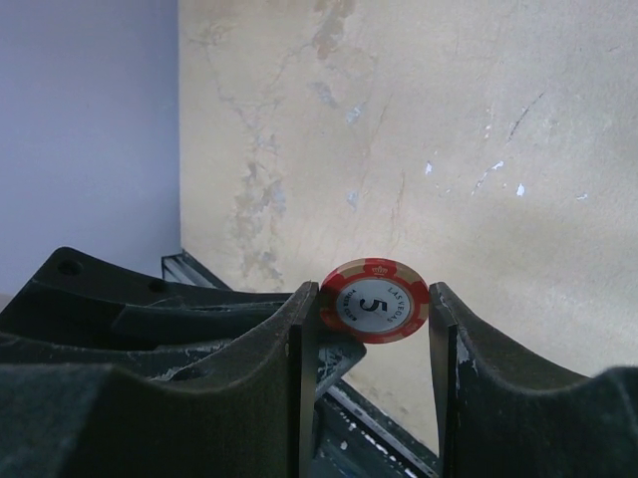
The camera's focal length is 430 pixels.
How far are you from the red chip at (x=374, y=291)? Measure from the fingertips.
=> 4 millimetres
